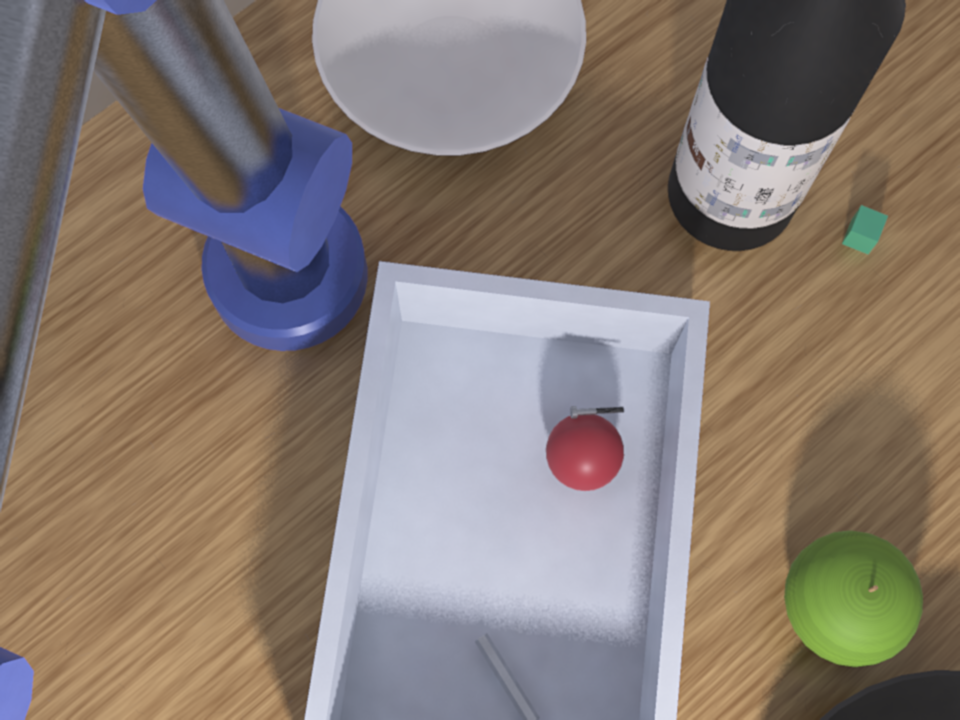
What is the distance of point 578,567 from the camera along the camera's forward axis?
79.9cm

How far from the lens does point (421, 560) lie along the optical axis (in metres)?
0.800

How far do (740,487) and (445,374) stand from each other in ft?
0.659

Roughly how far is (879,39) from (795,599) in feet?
1.039

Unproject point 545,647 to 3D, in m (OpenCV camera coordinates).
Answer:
(0.040, 0.174, 0.785)

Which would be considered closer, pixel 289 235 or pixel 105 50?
pixel 105 50

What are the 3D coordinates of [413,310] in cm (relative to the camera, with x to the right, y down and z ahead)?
(-4.2, -3.2, 82.5)

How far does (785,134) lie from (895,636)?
0.288m

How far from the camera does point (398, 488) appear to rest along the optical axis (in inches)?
32.04

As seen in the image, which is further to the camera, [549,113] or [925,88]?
[925,88]

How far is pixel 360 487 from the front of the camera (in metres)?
0.741

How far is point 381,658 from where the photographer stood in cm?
78.3

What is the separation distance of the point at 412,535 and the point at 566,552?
0.096 m

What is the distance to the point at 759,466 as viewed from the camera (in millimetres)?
822

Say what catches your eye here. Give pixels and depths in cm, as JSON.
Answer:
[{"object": "block", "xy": [865, 229], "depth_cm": 84.7}, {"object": "bolt", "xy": [594, 411], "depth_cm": 78.6}]

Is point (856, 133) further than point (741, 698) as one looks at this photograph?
Yes

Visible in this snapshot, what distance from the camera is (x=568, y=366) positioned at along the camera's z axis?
0.838 metres

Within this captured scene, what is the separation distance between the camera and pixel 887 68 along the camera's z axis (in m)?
0.907
